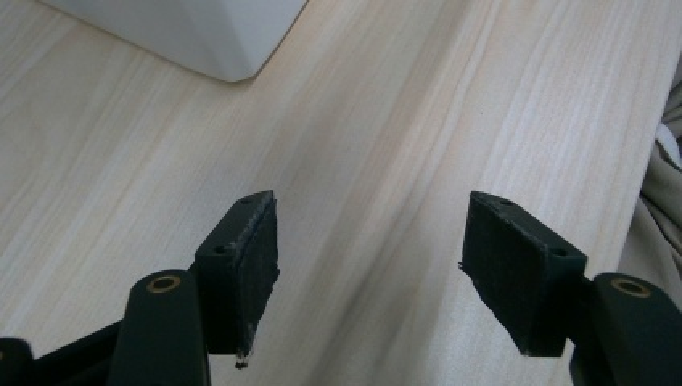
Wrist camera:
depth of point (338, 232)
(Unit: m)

That's 0.140 m.

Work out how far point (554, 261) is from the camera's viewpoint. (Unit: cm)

Its depth is about 6.8 cm.

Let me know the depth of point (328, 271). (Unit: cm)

Maybe 13.7 cm.

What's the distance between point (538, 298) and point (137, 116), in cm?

It's about 16.3 cm.

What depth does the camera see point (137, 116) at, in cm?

I'd estimate 15.3 cm.

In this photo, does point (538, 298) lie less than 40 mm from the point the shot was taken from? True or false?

false

